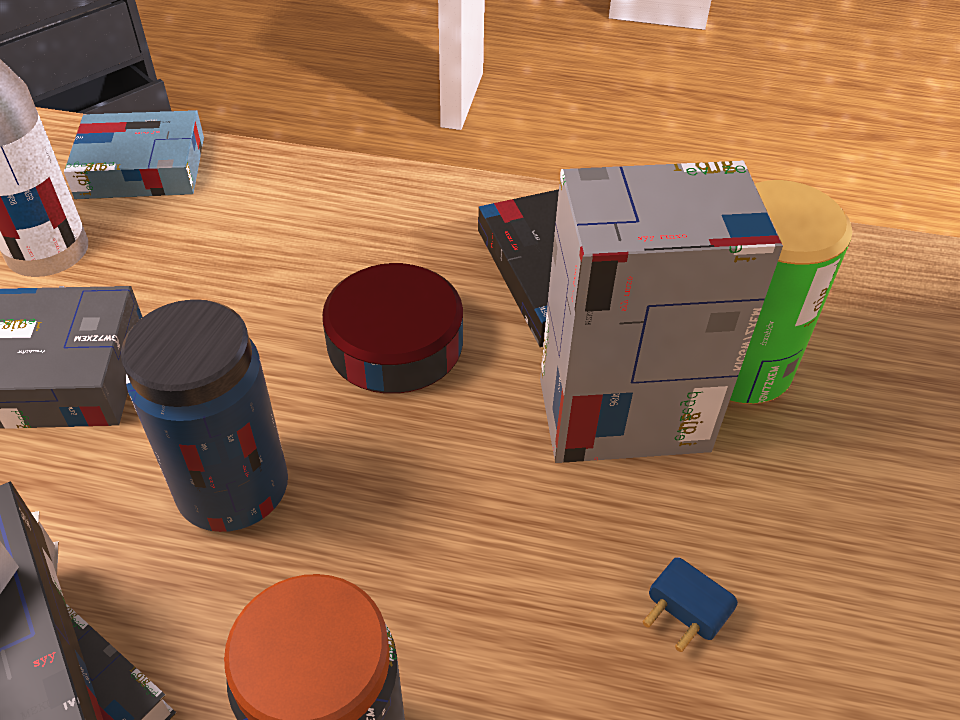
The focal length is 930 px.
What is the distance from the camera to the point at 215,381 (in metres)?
0.410

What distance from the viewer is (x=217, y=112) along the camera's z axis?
2148 mm

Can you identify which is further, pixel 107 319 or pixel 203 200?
pixel 203 200

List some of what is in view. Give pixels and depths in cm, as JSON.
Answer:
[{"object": "box", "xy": [135, 155], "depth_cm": 66.9}, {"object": "can", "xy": [393, 327], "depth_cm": 54.8}]

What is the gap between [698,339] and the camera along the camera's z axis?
0.458 m

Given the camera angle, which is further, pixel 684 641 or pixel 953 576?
pixel 953 576

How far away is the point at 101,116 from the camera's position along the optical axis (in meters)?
0.700

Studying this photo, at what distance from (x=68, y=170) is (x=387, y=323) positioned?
0.282 metres

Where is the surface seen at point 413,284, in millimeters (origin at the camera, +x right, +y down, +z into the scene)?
(-41, -47, 572)

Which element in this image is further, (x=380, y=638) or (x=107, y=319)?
(x=107, y=319)

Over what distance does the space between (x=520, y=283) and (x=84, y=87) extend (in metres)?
1.606

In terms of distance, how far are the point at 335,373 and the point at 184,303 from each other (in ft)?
0.479

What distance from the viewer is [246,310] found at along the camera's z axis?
0.604 m

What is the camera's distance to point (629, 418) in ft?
1.647

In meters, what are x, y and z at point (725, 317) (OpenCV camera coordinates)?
(0.118, -0.020, 0.448)

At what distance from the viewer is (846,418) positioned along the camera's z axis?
553mm

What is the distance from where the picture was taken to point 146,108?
1.783m

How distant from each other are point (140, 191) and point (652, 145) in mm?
1592
